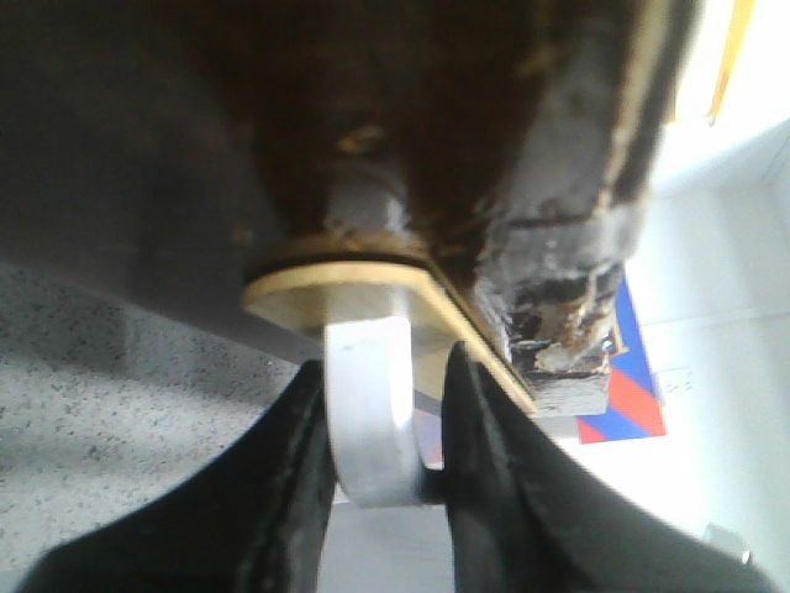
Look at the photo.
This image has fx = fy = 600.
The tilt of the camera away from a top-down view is 74°.
